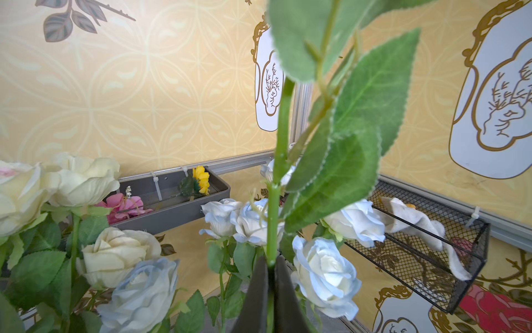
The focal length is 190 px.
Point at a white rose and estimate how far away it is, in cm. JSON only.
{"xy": [324, 274], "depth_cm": 19.2}
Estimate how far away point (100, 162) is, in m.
0.214
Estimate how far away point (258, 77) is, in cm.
50.1
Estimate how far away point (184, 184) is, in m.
0.349
